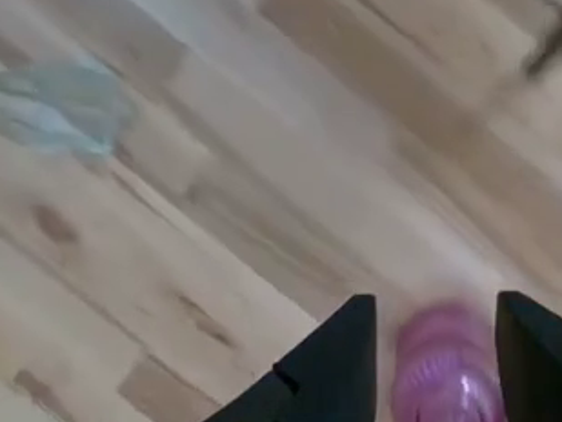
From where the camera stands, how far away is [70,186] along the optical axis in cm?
42.3

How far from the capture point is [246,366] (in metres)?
0.404

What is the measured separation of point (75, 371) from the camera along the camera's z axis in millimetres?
438

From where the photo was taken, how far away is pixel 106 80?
0.408 m

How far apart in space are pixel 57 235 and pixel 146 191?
7.2 centimetres

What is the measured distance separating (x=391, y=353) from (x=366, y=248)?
72 millimetres

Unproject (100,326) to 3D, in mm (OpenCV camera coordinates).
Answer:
(-121, 80, 429)

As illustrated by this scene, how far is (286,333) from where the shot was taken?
394mm

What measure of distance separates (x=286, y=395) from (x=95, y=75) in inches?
14.89

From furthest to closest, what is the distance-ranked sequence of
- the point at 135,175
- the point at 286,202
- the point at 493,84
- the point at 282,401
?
1. the point at 135,175
2. the point at 286,202
3. the point at 493,84
4. the point at 282,401

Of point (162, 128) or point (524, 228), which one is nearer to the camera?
point (524, 228)

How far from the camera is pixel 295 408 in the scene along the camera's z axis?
0.211 ft

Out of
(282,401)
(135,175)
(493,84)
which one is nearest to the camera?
(282,401)

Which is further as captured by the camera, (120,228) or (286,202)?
(120,228)

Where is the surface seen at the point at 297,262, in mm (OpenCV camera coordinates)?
(12, 34, 387)

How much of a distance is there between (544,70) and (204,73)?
21.3 centimetres

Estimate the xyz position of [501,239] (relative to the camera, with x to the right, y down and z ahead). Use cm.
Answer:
(13.7, 1.8, 35.0)

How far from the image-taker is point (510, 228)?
0.348 metres

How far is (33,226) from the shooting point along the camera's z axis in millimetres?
434

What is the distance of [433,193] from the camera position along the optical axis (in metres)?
0.358

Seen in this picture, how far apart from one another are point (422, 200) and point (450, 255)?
0.127 feet

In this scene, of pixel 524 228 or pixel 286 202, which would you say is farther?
pixel 286 202

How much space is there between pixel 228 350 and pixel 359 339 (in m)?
0.335
